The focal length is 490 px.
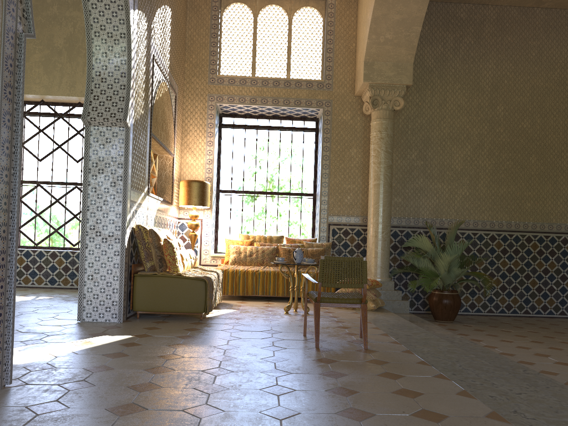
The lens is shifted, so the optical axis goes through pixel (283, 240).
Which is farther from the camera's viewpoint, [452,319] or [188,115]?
[188,115]

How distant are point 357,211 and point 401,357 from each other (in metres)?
7.33

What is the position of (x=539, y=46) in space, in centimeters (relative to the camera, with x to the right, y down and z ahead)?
(690, -522, 1324)

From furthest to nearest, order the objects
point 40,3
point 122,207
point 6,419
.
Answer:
1. point 40,3
2. point 122,207
3. point 6,419

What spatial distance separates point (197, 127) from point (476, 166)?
24.6 feet

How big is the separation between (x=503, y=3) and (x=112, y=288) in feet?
40.5

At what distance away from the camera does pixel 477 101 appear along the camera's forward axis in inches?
518

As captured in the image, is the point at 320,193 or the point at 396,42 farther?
the point at 320,193

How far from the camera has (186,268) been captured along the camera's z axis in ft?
30.0

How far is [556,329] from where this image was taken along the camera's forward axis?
11232mm

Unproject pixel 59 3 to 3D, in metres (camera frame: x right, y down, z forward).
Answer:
(-5.82, -6.13, 12.71)

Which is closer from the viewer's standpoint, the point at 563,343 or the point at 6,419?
the point at 6,419

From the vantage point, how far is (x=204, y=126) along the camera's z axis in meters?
12.8

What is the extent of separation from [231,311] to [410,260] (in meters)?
4.62

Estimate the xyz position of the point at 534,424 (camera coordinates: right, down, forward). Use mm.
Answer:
(1953, 1432, 3830)

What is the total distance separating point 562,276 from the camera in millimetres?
13216

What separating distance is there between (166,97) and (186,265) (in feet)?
13.0

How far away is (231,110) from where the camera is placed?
13479 mm

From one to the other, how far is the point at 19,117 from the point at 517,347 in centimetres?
852

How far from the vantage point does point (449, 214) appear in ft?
43.0

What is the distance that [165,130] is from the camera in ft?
34.7

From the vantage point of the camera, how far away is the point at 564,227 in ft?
43.4

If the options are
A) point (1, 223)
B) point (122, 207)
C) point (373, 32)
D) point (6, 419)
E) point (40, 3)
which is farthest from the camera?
point (40, 3)
